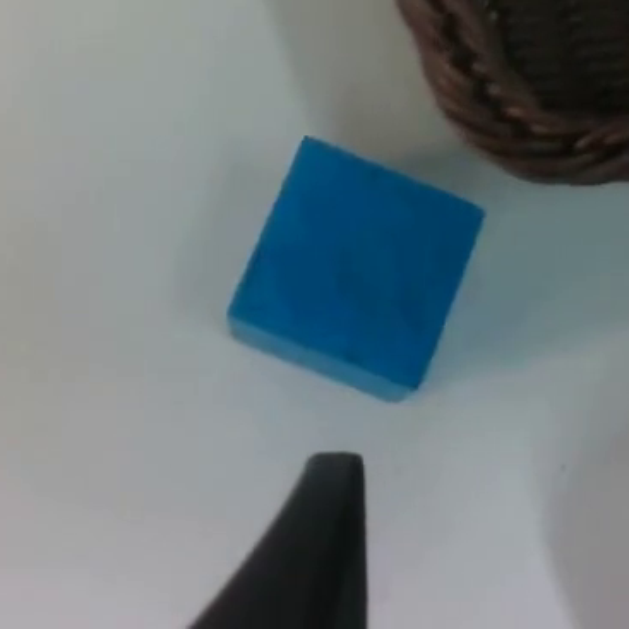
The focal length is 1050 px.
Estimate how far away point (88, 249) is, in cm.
29.7
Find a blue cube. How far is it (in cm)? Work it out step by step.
Position in the image: (359, 261)
Edges: (262, 233), (447, 309)
Size in the image = √((447 - 262)² + (309 - 233)²) = 200 px
Real size ≈ 4.9 cm
Depth = focal length · real size / size in the image = 1050 · 4.9 / 200 = 25.7 cm
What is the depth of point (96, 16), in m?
0.315
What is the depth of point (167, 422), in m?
0.287
